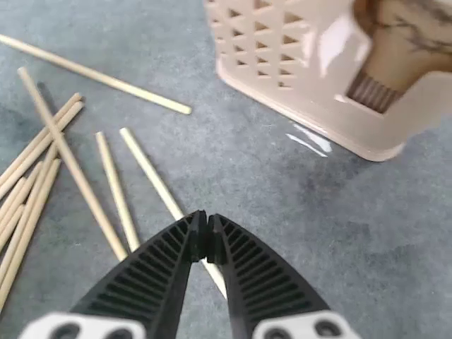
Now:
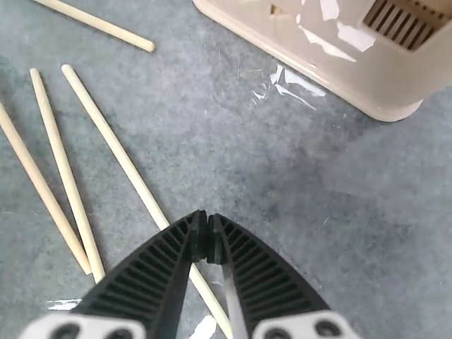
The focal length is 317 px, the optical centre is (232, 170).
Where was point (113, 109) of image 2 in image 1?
[159, 159]
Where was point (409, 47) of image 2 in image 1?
[380, 112]
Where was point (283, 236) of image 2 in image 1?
[297, 257]
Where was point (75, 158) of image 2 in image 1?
[129, 200]
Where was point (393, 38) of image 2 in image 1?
[368, 106]
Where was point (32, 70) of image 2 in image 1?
[98, 133]
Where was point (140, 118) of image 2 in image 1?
[180, 166]
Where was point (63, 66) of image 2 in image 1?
[121, 129]
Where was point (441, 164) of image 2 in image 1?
[424, 194]
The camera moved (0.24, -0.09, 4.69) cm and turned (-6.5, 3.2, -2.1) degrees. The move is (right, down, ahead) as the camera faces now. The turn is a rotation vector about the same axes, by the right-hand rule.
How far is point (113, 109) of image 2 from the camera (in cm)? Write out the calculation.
Match in image 1: (159, 159)
Lens distortion: small
With the camera's turn undone = (159, 159) rotated by (6.5, -3.2, 2.1) degrees = (140, 119)
Disparity in x = 140 - 113 = 27 px
Pixels from centre = 140 - 232 = -92 px
Depth = (focal length · move right - pixels from centre · move ahead) / disparity = (317 · 0.24 - (-92) · 4.69) / 27 = (76.08 - (-431.48)) / 27 = 507.56 / 27 = 18.8 cm
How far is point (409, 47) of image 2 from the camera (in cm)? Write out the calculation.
Match in image 1: (380, 112)
Lens distortion: small
With the camera's turn undone = (380, 112) rotated by (6.5, -3.2, 2.1) degrees = (365, 81)
Disparity in x = 365 - 409 = -44 px
Pixels from centre = 365 - 232 = 133 px
Depth = (focal length · move right - pixels from centre · move ahead) / disparity = (317 · 0.24 - 133 · 4.69) / (-44) = (76.08 - 623.77) / (-44) = -547.69 / (-44) = 12.4 cm
